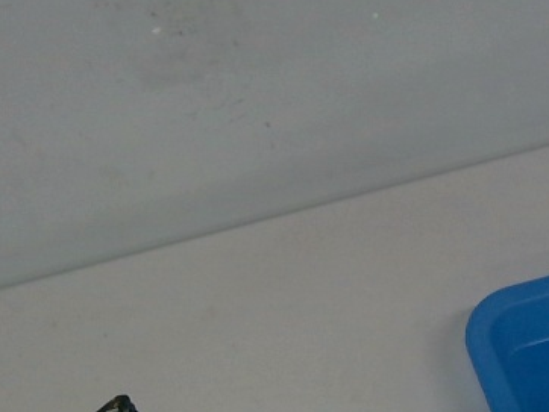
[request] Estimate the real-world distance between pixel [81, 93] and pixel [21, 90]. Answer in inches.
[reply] Around 1.5 in, point to point.
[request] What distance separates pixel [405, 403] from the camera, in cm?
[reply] That's 32.8 cm.
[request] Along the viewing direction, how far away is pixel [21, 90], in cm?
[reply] Somewhere near 46.0 cm.
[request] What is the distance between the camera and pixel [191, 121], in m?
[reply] Close to 0.472 m.
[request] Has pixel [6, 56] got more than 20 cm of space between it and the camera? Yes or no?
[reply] yes
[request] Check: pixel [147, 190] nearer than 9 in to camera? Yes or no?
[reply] no
